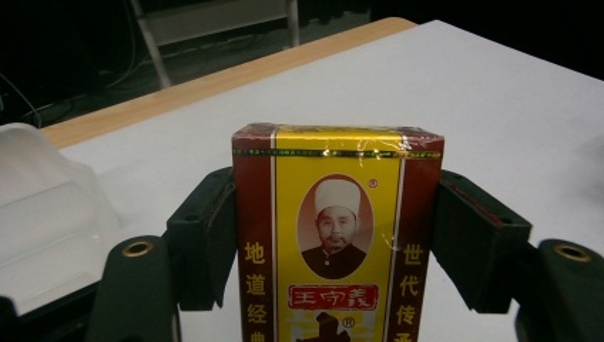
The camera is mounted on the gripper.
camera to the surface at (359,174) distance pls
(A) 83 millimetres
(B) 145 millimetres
(A) 83 millimetres
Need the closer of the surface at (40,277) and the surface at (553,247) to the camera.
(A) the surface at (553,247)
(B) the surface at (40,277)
(A) the surface at (553,247)
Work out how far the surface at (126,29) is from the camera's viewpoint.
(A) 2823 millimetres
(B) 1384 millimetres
(B) 1384 millimetres
